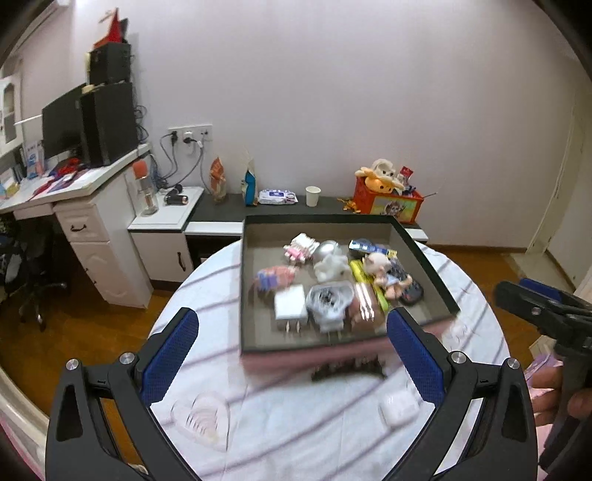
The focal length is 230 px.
> How far away from the viewer does the spot at pixel (423,248) sit?
A: 42.0 cm B: 12.7 cm C: 7.0 cm D: 23.1 cm
A: 42.0 cm
> distance camera the spot at pixel (477,226)
A: 145.5 cm B: 87.0 cm
A: 145.5 cm
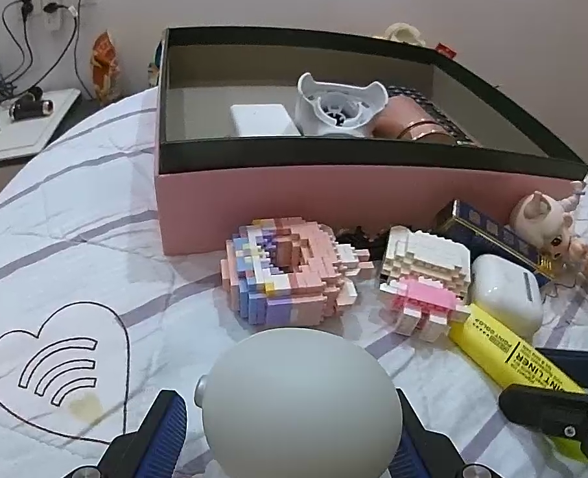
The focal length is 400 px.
> How far away from the viewer does the spot at pixel (85,236) sit?
A: 35.9 cm B: 18.2 cm C: 70.7 cm
B: 18.2 cm
> distance camera the spot at pixel (423,202)
A: 14.1 cm B: 20.6 cm C: 9.6 cm D: 6.6 cm
B: 20.6 cm
